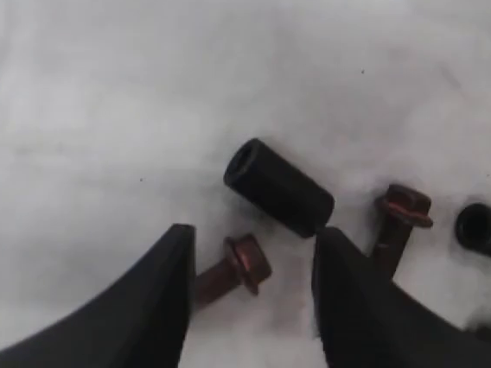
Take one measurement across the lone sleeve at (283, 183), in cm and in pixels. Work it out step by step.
Real size ≈ 1.8 cm
Opposite edges: (263, 211), (296, 167)
Apparent size = √((296 − 263)² + (211 − 167)²) = 55 px
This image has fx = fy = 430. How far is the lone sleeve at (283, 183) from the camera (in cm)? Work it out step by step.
Distance = focal length × real size / apparent size = 430 × 1.8 / 55 = 14.1 cm
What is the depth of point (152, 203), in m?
0.14
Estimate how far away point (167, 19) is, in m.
0.14
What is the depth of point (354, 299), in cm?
8.4
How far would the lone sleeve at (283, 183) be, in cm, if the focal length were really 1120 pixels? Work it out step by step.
Distance = focal length × real size / apparent size = 1120 × 1.8 / 55 = 36.7 cm
